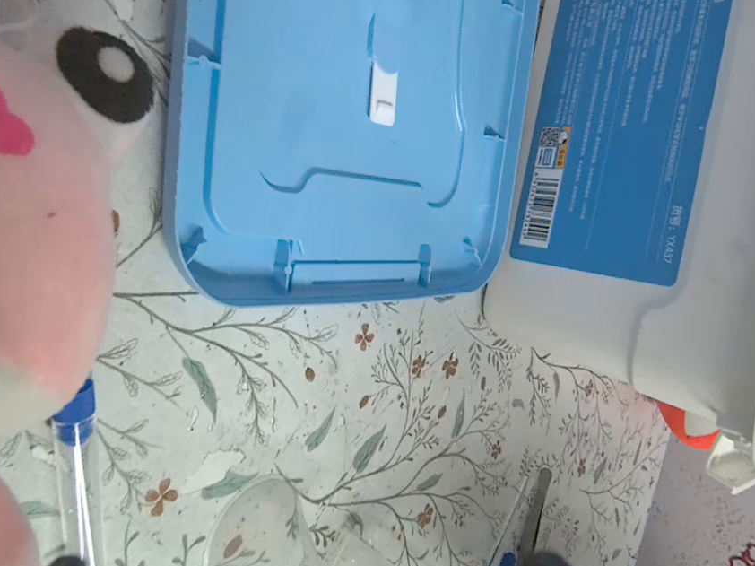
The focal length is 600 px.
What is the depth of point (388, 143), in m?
0.318
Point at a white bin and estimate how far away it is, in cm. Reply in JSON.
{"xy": [725, 341], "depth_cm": 29.4}
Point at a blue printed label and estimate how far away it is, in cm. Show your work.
Location: (642, 19)
Edges: (544, 80), (709, 112)
Apparent size = sqrt((709 - 544)^2 + (112 - 80)^2) = 168 px
True size ≈ 9.9 cm
Depth = focal length * true size / apparent size = 600 * 9.9 / 168 = 35.4 cm
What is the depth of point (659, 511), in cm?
81.0
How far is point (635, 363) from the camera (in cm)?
32.9
